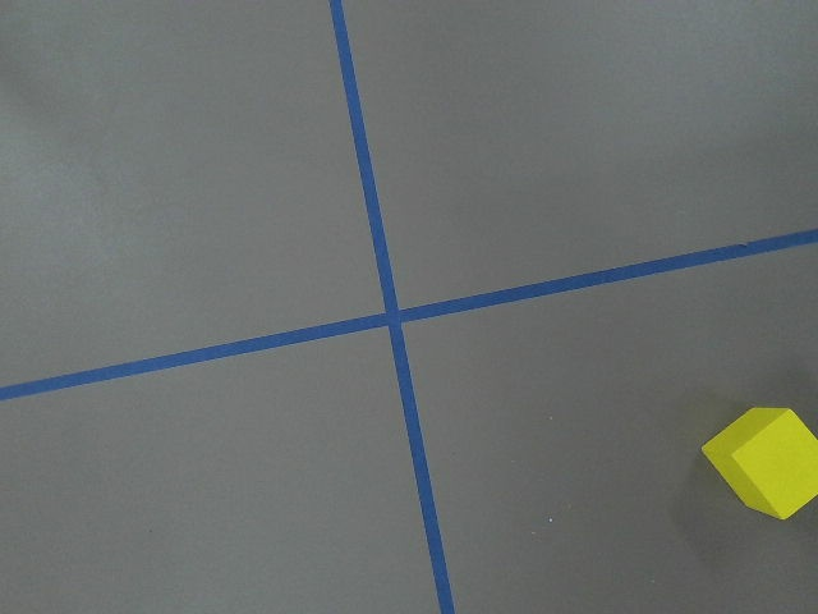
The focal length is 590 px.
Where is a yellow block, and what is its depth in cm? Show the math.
Position in the image: (764, 454)
Opposite edges: (734, 491), (809, 431)
Apparent size = √((809 − 734)² + (491 − 431)²) = 96 px
Actual size ≈ 6.5 cm
Depth = focal length × actual size / apparent size = 590 × 6.5 / 96 = 39.9 cm
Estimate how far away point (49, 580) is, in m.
0.44
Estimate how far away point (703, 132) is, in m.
0.45
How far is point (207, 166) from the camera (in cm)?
47.4
